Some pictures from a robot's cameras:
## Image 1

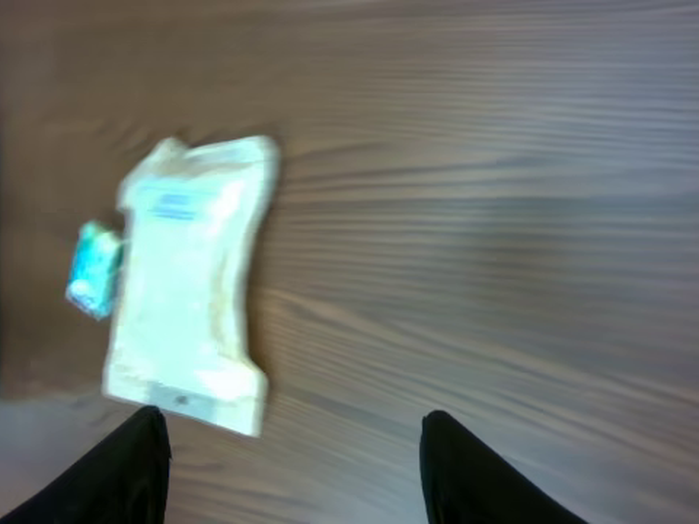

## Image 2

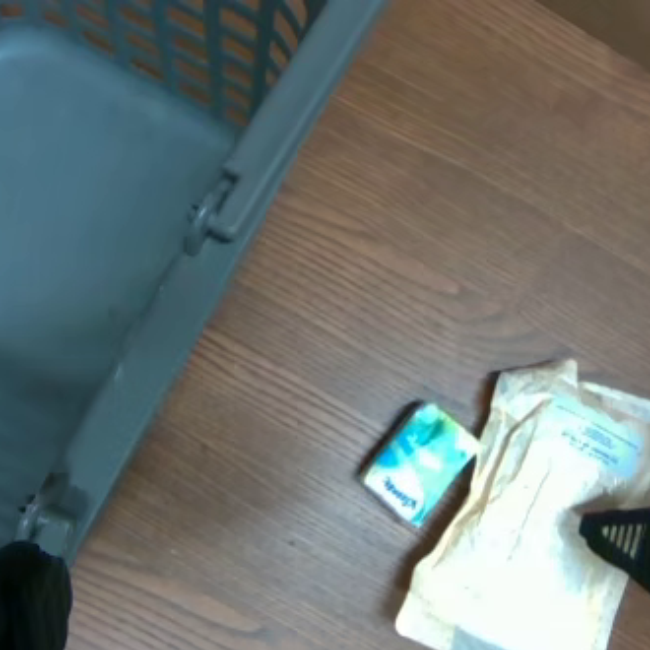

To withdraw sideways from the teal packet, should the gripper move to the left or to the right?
left
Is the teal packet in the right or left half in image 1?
left
